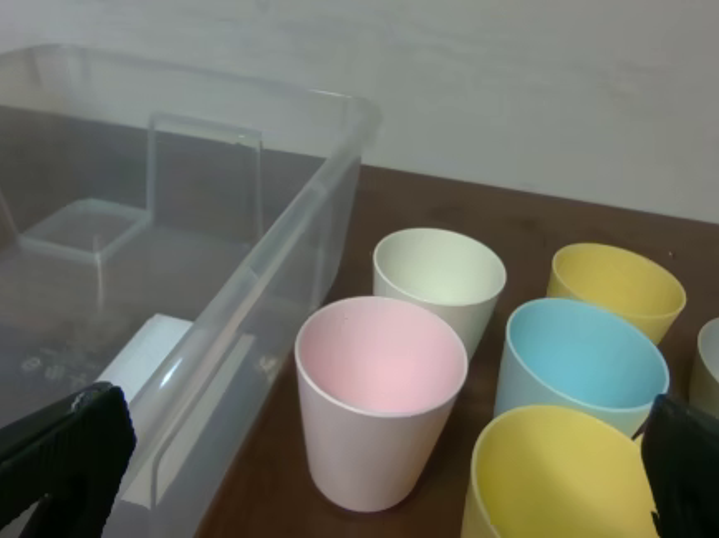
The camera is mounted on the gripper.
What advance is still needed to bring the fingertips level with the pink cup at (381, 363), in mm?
about 159 mm
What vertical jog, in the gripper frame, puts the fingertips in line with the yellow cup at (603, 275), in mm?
97 mm down
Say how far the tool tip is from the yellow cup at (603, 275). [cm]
about 29.6 cm
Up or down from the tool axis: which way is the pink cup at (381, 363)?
down
